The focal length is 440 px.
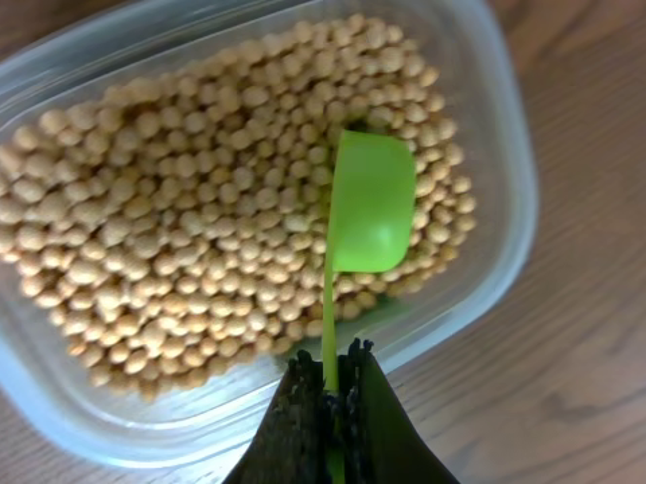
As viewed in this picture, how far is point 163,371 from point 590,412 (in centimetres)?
26.4

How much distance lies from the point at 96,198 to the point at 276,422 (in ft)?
0.28

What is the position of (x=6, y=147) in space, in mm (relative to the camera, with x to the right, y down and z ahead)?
(-78, -24, 106)

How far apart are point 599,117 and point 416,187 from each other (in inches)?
5.67

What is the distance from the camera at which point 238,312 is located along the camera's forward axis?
0.14 m

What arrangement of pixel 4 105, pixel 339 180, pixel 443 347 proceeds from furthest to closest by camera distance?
pixel 443 347 → pixel 339 180 → pixel 4 105

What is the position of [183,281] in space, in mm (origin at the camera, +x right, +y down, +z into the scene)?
(-42, 12, 132)

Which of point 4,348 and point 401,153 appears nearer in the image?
point 4,348

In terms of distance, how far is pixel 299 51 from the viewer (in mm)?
134

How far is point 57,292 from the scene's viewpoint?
0.392 ft

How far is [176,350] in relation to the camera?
0.14 m

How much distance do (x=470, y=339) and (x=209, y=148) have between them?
0.17 m

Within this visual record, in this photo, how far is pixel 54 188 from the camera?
115 millimetres

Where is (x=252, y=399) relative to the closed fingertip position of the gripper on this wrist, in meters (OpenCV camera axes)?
(-0.021, 0.016, 0.043)

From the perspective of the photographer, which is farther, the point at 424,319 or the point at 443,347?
the point at 443,347

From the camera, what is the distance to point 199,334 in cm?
14.0

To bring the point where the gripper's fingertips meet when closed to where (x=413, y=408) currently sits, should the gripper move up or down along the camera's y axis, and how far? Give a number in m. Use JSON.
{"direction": "down", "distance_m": 0.055}

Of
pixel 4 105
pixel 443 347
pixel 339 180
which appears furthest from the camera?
pixel 443 347

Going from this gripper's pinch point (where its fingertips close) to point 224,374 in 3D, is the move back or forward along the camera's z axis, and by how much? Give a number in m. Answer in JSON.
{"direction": "forward", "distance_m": 0.047}

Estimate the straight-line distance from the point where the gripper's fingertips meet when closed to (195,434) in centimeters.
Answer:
5.6

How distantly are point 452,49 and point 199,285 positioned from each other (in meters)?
0.10

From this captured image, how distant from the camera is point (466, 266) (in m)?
0.15

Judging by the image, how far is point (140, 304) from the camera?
12.8cm

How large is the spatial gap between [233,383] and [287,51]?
0.348 feet

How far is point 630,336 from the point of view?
267 millimetres

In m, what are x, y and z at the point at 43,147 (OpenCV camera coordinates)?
(-0.073, -0.025, 0.112)

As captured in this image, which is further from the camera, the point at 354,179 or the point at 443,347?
the point at 443,347
